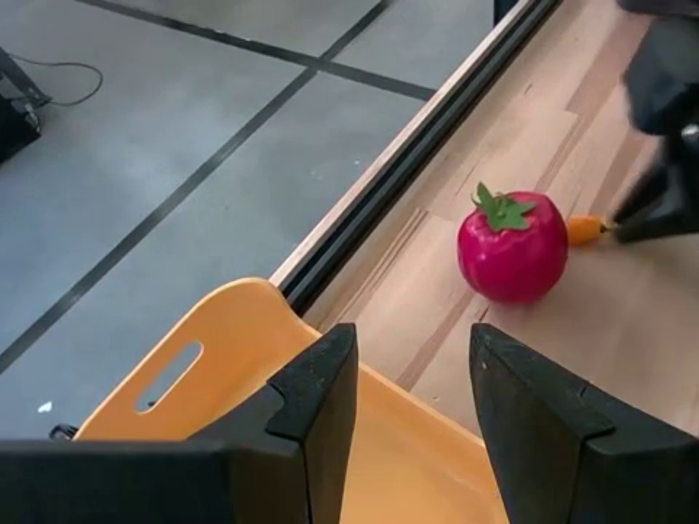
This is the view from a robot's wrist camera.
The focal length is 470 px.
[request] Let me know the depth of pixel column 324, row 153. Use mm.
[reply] 1787
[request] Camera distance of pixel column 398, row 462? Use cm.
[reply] 26.2
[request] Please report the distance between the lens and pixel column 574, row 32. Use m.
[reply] 0.441
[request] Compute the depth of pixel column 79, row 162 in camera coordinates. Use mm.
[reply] 2166
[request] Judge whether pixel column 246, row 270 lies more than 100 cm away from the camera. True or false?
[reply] true
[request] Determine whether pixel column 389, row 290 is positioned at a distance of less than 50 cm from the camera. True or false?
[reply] true
